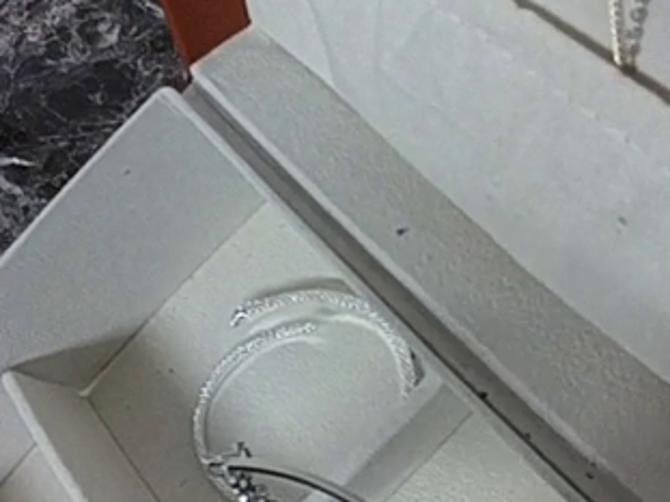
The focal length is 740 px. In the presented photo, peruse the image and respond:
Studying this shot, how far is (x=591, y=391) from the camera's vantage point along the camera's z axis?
0.357 feet

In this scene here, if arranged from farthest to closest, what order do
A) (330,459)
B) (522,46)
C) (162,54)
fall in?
(162,54), (330,459), (522,46)

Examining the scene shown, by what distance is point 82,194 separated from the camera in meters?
0.161

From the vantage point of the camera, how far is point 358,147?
0.140 m

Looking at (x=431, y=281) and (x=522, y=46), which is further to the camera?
(x=431, y=281)

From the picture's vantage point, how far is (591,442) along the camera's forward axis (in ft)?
0.346

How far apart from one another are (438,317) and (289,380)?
0.073 m

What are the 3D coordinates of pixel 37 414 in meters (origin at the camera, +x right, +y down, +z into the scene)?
(-0.075, 0.040, 0.173)

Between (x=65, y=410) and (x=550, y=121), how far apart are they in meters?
0.153

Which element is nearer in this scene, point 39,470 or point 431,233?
point 431,233

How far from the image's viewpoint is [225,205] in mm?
198

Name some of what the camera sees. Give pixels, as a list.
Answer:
- silver bangle (309,341)

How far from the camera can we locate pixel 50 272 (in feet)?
0.554

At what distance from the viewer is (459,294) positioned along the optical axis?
122mm

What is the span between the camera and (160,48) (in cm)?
25.4

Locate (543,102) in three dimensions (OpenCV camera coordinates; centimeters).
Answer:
(2.6, -1.8, 8.7)

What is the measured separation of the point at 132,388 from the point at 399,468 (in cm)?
8.5

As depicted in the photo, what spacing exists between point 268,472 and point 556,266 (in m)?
0.102
